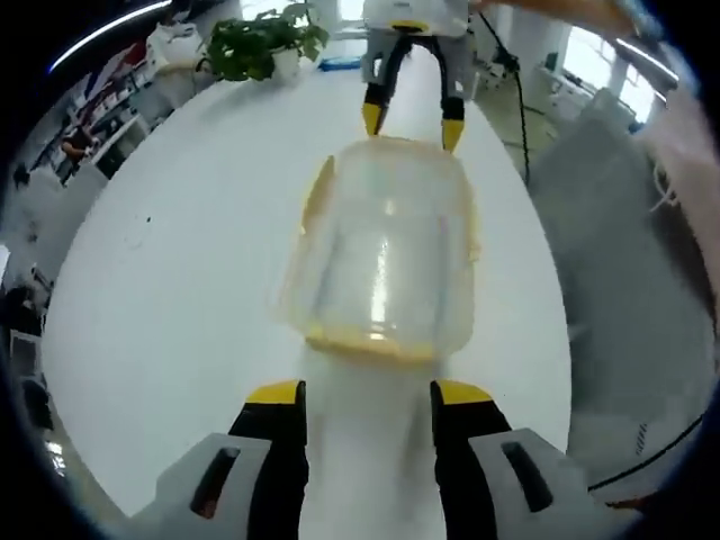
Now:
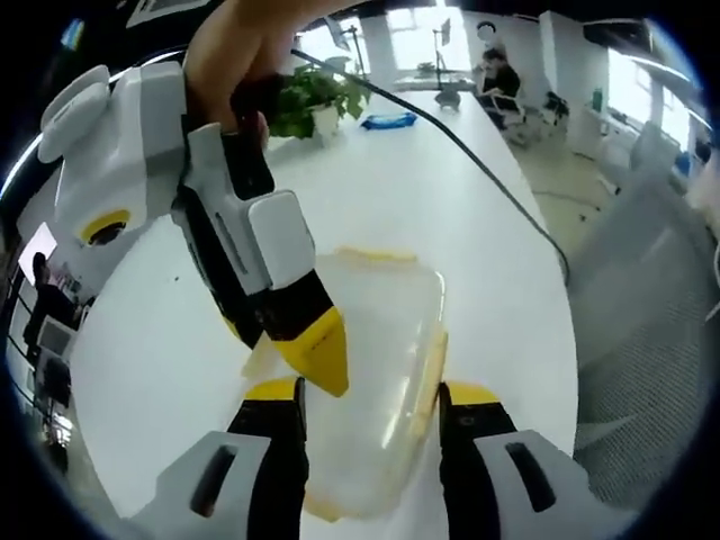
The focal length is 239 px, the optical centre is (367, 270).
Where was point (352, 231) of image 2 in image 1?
[335, 145]
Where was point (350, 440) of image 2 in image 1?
[384, 312]
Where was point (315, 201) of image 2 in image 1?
[289, 127]
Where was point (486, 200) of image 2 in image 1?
hidden
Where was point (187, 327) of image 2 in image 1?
[171, 262]
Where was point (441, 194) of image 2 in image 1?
[409, 118]
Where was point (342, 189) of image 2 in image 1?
[314, 116]
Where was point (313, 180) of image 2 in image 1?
[280, 112]
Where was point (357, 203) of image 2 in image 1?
[332, 125]
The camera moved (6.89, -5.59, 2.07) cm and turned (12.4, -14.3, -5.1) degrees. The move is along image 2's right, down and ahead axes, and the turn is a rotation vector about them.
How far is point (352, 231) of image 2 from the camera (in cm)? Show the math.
Same point in image 1: (335, 145)
Lens distortion: too large to triangulate
Depth ≈ 32.4 cm
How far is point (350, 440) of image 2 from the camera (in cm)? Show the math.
Same point in image 1: (384, 312)
Lens distortion: too large to triangulate
Depth ≈ 15.4 cm
